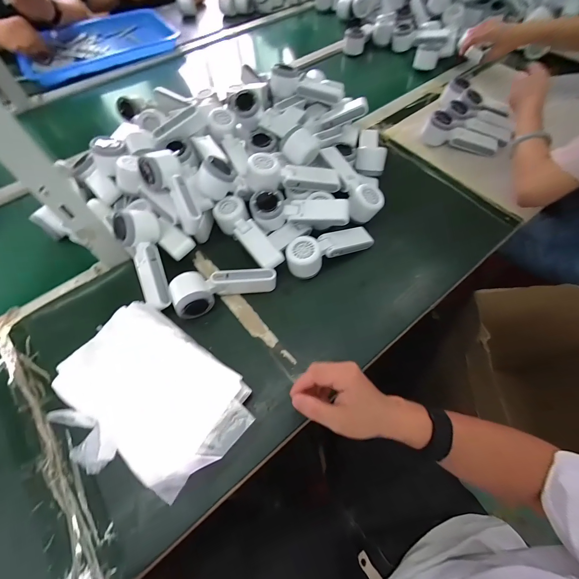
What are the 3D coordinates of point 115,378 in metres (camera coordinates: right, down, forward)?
(-0.235, 0.120, 0.396)

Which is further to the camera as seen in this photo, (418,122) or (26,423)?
(418,122)

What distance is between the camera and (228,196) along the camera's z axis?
21.27 inches

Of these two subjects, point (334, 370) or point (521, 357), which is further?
point (521, 357)

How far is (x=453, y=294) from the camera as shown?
2.339 ft

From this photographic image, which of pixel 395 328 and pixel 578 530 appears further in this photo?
pixel 395 328

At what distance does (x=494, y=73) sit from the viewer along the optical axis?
2.556ft

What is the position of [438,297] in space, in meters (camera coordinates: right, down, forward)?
(0.255, 0.014, 0.503)

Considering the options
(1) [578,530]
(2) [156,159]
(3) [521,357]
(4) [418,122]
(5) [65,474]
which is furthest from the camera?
(3) [521,357]

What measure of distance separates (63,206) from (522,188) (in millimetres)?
767

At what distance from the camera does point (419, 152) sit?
2.397 feet

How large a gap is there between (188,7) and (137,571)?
5.161ft

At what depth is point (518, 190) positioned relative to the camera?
1.851 feet

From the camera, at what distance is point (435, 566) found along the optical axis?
39.3cm

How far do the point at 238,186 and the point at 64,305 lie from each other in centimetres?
35.7

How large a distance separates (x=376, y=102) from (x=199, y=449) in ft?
3.740

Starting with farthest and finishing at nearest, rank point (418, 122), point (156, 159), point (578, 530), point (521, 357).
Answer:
point (521, 357)
point (418, 122)
point (156, 159)
point (578, 530)

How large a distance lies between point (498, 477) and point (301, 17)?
156.0 cm

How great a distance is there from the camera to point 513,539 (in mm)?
438

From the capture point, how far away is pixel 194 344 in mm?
425

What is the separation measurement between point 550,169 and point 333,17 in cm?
106.6

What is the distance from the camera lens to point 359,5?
3.175 ft

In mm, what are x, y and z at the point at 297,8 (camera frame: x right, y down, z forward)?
(30, -1069, 1117)
